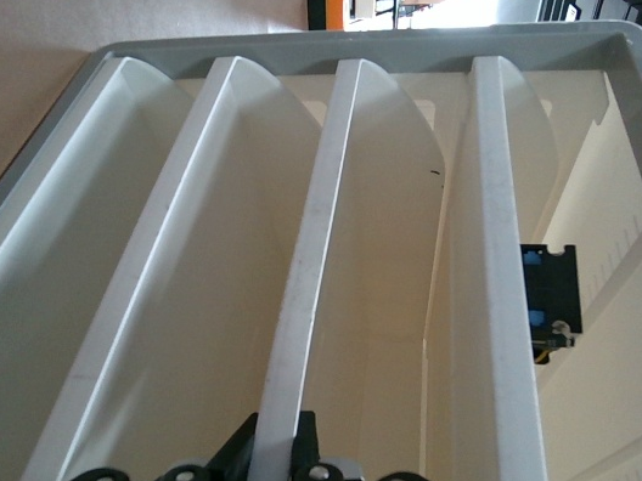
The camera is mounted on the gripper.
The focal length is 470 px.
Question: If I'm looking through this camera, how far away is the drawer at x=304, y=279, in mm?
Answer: Depth: 174 mm.

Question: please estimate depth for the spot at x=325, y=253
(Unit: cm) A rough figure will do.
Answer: 18 cm from the camera.

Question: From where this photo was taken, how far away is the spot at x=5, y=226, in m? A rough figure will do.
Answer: It's 0.19 m away.

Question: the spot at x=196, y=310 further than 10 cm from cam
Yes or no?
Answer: yes

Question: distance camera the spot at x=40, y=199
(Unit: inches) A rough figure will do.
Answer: The camera is 8 in from the spot at x=40, y=199.

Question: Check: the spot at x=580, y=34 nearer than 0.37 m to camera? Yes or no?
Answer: yes

